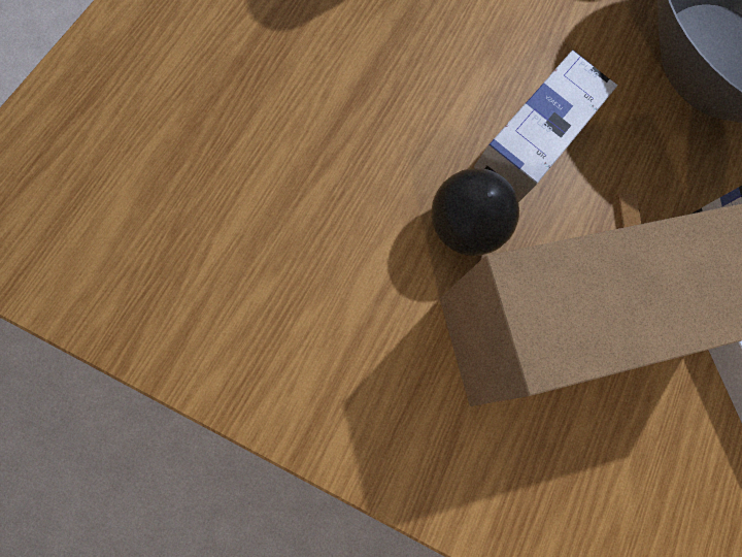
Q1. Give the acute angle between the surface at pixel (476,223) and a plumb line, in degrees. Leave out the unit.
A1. 51

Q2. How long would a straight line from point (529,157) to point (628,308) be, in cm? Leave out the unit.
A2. 15.7

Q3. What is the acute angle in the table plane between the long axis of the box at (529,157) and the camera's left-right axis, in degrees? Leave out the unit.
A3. 50

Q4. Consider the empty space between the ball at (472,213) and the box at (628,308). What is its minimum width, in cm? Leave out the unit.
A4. 2.1

